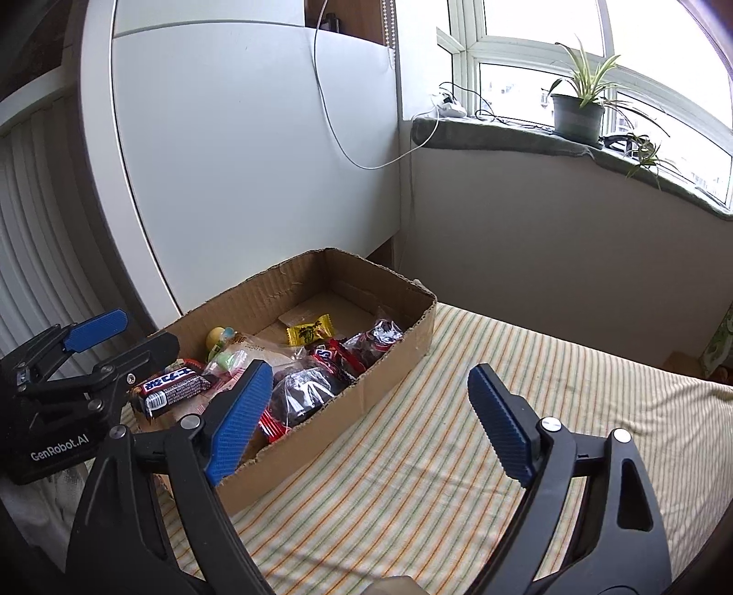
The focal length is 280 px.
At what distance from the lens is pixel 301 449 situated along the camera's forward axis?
16.3cm

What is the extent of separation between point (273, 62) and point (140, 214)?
0.933 feet

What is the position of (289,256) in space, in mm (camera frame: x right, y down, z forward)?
(-136, -56, 472)

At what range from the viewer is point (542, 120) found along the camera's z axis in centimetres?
93.6

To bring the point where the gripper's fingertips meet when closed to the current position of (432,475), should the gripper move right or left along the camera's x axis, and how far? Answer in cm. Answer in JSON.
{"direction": "right", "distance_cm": 4.6}

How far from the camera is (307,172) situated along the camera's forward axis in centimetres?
44.5

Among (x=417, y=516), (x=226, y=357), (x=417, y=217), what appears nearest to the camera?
(x=417, y=516)

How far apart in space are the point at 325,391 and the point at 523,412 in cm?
13.2

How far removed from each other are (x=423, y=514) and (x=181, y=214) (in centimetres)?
38.5

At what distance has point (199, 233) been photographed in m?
0.311

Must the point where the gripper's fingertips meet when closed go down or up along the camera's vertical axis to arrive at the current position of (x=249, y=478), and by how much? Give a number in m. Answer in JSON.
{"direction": "down", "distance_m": 0.079}

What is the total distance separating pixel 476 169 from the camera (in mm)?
597

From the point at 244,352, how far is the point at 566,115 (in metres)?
0.780

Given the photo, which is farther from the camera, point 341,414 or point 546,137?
point 546,137

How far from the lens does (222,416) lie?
0.073m

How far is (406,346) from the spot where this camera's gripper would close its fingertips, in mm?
90

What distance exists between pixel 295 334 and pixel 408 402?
0.133 meters

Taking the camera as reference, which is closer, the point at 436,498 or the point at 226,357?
the point at 436,498

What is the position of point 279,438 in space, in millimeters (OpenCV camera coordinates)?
(-52, 88, 143)

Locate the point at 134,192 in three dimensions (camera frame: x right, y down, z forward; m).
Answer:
(-0.255, -0.105, 0.215)

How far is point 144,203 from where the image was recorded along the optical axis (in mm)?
231

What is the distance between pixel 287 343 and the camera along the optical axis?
0.287 m

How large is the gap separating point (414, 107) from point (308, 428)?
793 millimetres

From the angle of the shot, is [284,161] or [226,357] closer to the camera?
[226,357]

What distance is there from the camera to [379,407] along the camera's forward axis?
0.226 metres

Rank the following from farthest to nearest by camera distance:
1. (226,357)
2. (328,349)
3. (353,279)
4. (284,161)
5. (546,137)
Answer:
(546,137), (284,161), (353,279), (328,349), (226,357)

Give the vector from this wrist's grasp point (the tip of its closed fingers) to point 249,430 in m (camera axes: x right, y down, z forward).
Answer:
(-0.043, 0.014, -0.044)
